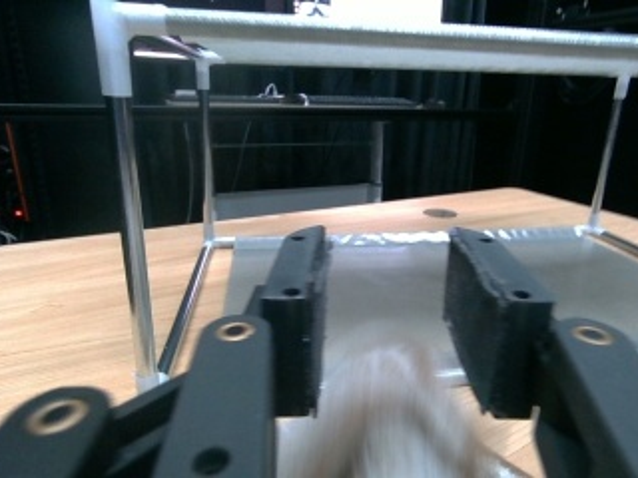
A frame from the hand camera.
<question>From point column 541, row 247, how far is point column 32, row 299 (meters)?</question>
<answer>Around 0.5 m, point to point.</answer>
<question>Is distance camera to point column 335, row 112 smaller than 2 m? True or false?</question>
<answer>True.</answer>
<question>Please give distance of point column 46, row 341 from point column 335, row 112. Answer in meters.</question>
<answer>Close to 1.2 m.</answer>
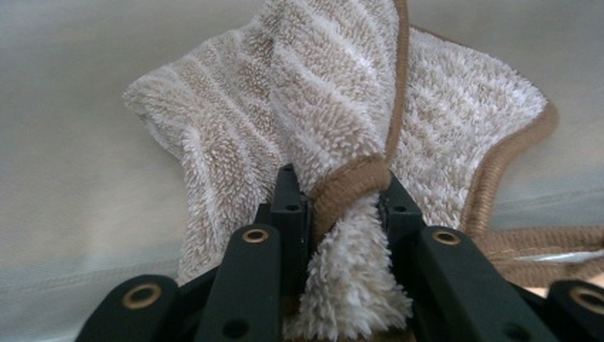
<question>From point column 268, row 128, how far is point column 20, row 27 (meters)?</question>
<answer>Around 0.2 m, point to point.</answer>
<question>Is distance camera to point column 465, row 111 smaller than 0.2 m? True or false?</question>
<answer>True.</answer>
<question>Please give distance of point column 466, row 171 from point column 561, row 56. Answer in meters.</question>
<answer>Close to 0.1 m.</answer>
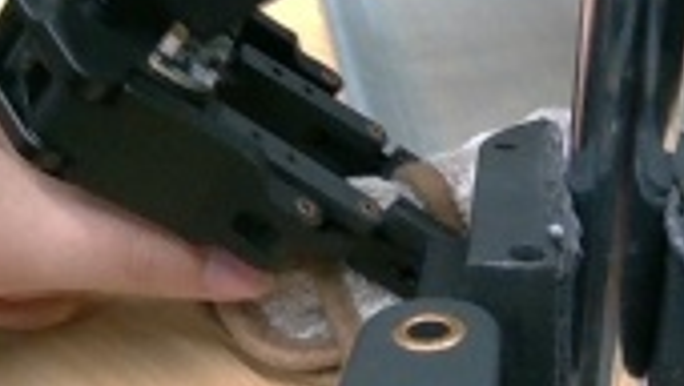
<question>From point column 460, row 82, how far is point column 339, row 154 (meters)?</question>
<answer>Around 0.2 m, point to point.</answer>
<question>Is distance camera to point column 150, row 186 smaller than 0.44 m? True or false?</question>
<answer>True.</answer>
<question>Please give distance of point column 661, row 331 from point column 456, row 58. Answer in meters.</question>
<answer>Close to 0.4 m.</answer>
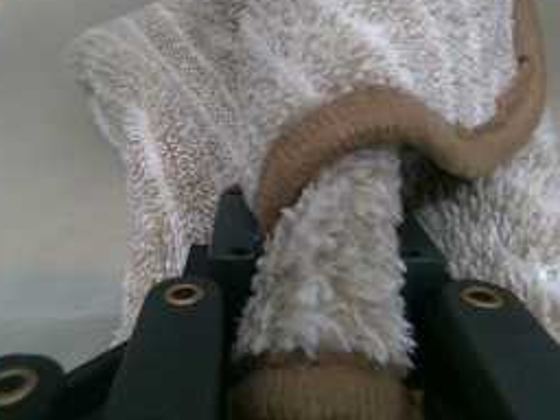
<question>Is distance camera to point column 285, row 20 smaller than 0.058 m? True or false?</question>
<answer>False.</answer>
